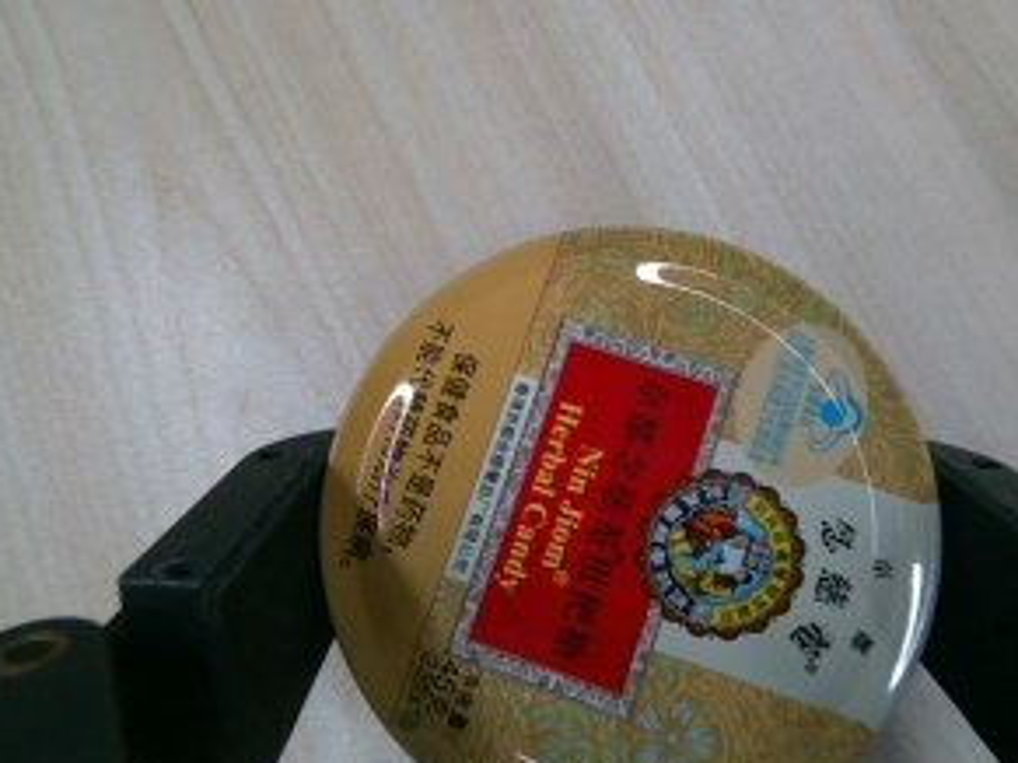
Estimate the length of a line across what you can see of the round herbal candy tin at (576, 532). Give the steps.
Real size: about 5.8 cm
Edge pixels: (323, 532), (935, 532)
Apparent size = 935 - 323 = 612 px
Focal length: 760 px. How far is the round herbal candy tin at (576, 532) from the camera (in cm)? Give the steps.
Distance from the camera = focal length * real size / apparent size = 760 * 5.8 / 612 = 7.2 cm
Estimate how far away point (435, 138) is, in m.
0.122
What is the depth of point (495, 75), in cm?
12.3
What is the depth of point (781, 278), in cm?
7.6
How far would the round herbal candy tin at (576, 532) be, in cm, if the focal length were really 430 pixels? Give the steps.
Distance from the camera = focal length * real size / apparent size = 430 * 5.8 / 612 = 4.1 cm
